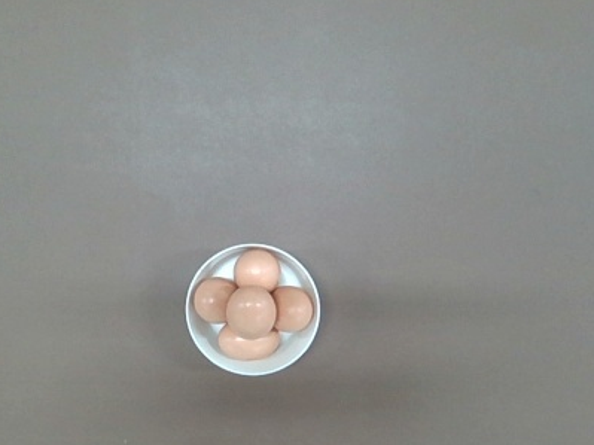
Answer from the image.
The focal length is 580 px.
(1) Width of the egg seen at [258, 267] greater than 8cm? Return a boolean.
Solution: false
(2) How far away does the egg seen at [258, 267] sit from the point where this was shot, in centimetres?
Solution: approx. 50.2cm
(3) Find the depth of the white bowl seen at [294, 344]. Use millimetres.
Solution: approx. 525mm
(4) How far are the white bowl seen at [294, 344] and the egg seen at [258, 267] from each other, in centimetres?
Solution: approx. 8.0cm
